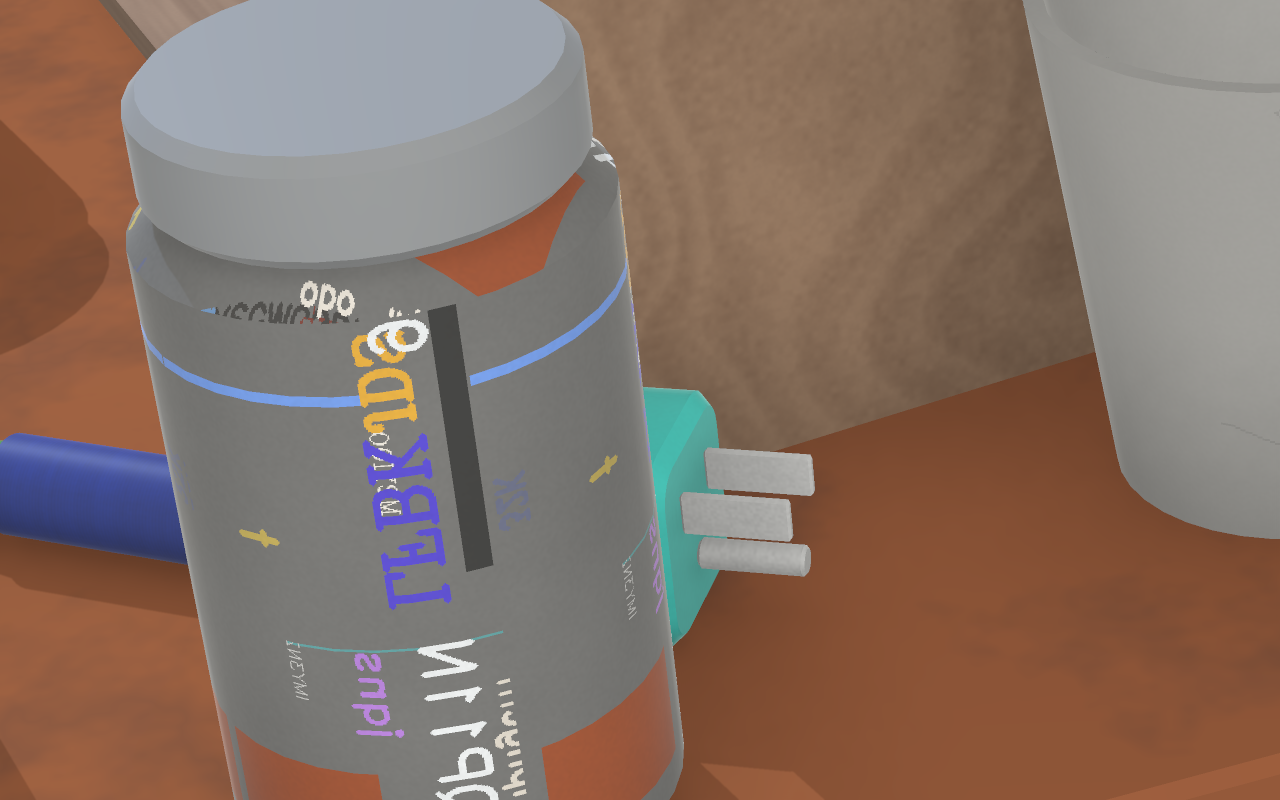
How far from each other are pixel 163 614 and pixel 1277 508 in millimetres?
172

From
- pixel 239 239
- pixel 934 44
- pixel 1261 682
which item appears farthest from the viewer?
pixel 934 44

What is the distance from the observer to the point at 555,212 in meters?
0.417

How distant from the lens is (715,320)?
1.768 feet

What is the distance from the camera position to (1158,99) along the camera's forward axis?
1.561 ft

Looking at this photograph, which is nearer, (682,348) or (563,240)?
(563,240)

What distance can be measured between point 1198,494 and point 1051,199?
6.2 centimetres

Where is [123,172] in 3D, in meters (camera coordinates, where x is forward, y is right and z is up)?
(0.673, -0.102, 0.045)

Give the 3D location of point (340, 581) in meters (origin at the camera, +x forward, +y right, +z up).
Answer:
(0.424, -0.037, -0.023)

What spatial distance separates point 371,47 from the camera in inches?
16.75

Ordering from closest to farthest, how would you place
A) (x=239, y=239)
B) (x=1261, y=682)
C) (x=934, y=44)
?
(x=239, y=239)
(x=1261, y=682)
(x=934, y=44)

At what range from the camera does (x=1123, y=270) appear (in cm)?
50.2

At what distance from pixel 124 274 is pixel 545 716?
22.2cm

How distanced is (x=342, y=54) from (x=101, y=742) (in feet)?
0.420

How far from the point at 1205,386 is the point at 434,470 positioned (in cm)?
14.0

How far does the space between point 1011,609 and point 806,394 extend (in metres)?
0.062

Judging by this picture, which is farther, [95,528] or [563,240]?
[95,528]

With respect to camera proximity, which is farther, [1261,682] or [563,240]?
[1261,682]

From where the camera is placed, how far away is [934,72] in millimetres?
535

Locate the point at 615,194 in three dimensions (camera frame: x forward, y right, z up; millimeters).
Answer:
(428, -3, 26)

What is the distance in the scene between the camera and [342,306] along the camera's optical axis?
1.332 ft

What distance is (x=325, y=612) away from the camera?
1.402ft

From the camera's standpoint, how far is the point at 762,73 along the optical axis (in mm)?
523
